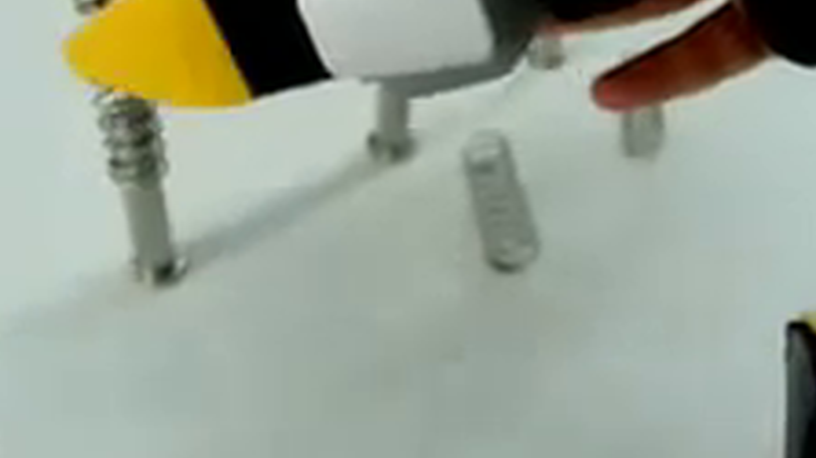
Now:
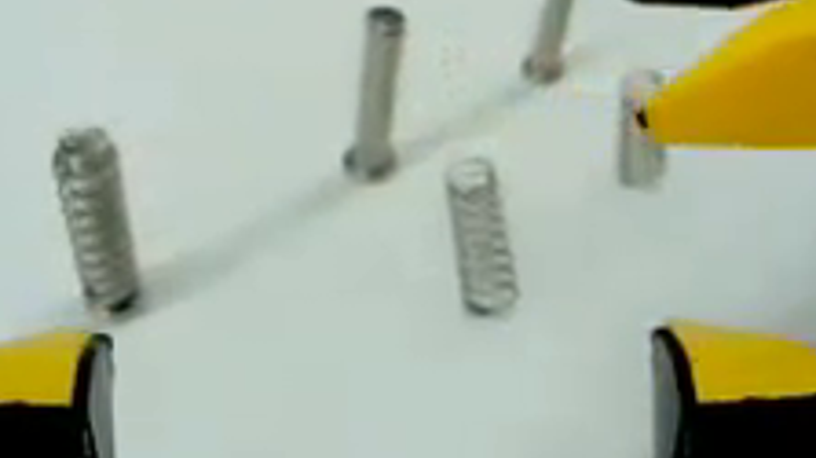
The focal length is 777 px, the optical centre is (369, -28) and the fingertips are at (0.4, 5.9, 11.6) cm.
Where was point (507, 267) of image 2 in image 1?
[525, 229]
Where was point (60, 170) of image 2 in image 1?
[105, 136]
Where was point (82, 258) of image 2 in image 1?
[132, 224]
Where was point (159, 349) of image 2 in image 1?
[193, 317]
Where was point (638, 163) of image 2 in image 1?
[641, 134]
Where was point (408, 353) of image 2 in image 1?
[430, 311]
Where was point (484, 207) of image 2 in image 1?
[500, 176]
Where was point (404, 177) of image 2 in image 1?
[423, 155]
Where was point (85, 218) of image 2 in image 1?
[132, 184]
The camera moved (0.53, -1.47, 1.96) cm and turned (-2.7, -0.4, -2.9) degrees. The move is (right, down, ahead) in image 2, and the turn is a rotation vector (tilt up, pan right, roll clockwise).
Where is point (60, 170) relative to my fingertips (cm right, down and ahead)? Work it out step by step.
In image 1: (105, 136)
Lens distortion: too large to triangulate
Estimated depth ≈ 16.0 cm
Right of the camera ≈ -6.9 cm
Down from the camera ≈ 4.4 cm
Offset = (right, down, depth) − fingertips = (-6.9, 4.4, 16.0) − (0.4, 5.9, 11.6) = (-7.3, -1.5, 4.4) cm
Would the fingertips close on that exact spot? no
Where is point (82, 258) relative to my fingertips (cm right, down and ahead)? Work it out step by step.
In image 1: (132, 224)
Lens distortion: too large to triangulate
Estimated depth ≈ 17.3 cm
Right of the camera ≈ -7.1 cm
Down from the camera ≈ 7.0 cm
Offset = (right, down, depth) − fingertips = (-7.1, 7.0, 17.3) − (0.4, 5.9, 11.6) = (-7.5, 1.1, 5.7) cm
Would the fingertips close on that exact spot? no
